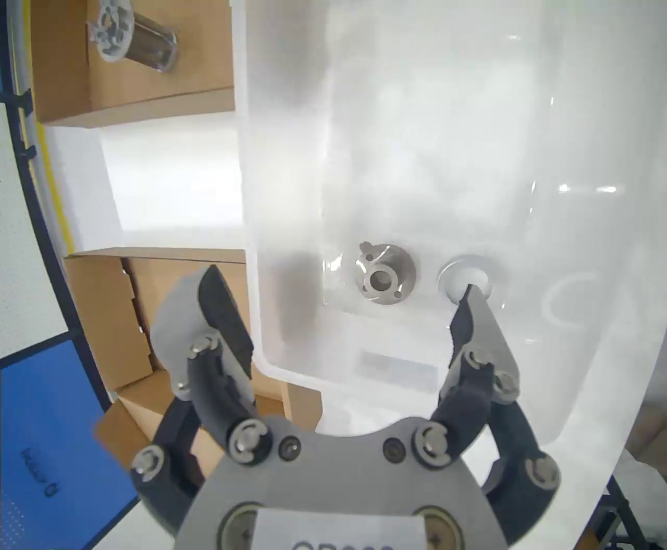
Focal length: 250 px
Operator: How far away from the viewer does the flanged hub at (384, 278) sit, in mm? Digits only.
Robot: 215
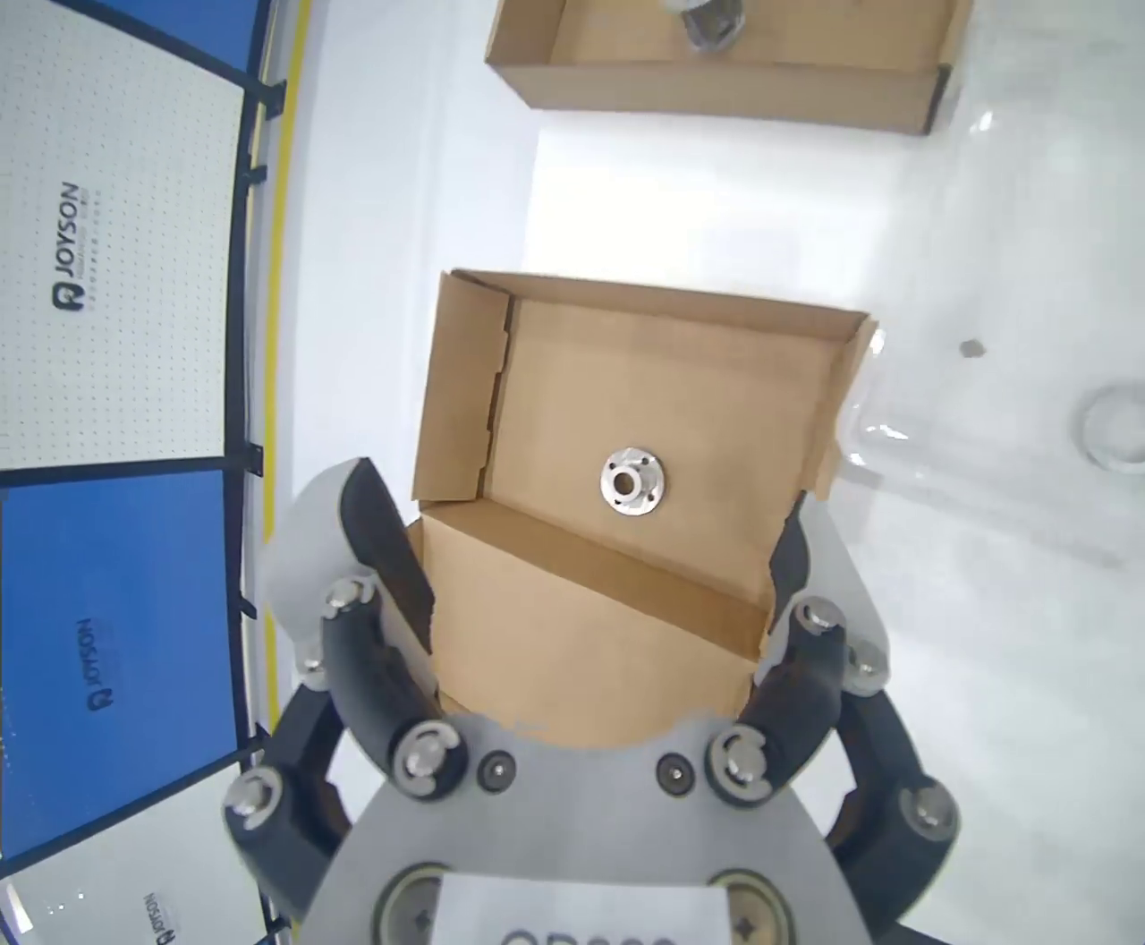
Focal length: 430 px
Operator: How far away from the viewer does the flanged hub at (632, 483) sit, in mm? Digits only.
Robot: 336
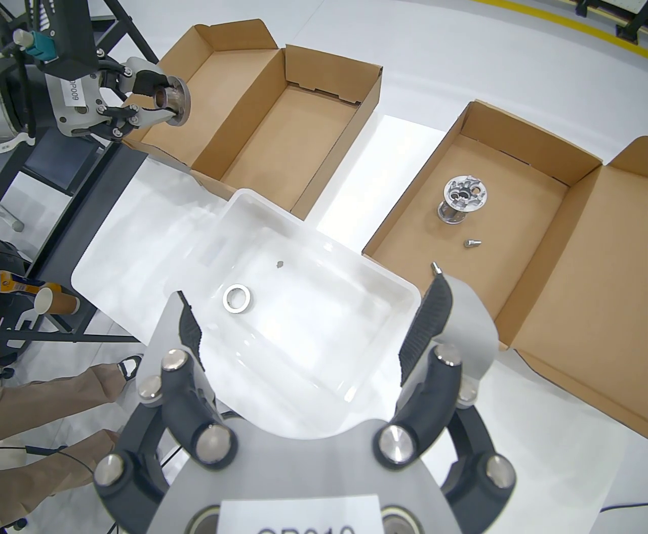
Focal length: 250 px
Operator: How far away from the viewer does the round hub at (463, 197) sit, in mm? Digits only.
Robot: 341
